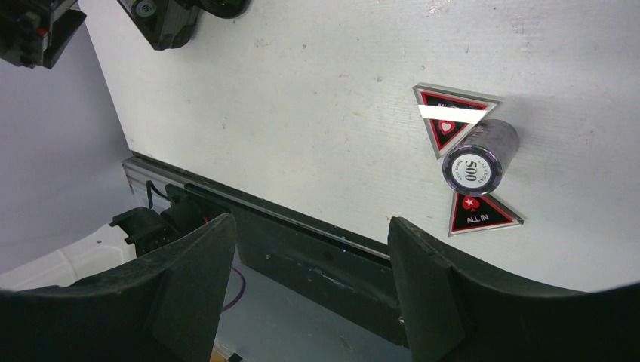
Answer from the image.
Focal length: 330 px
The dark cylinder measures 3.7 cm across.
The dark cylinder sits 22.5 cm from the camera.
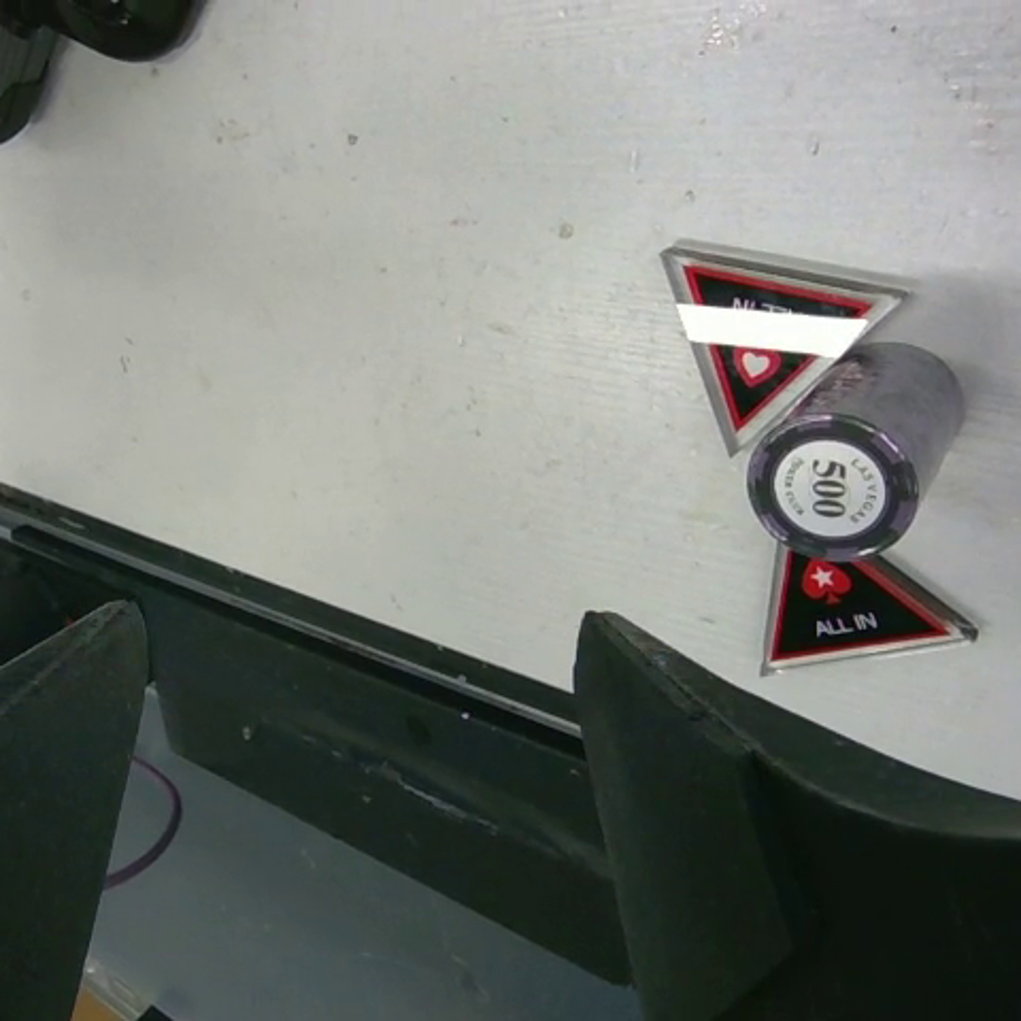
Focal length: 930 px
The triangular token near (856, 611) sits 30.0 cm from the camera.
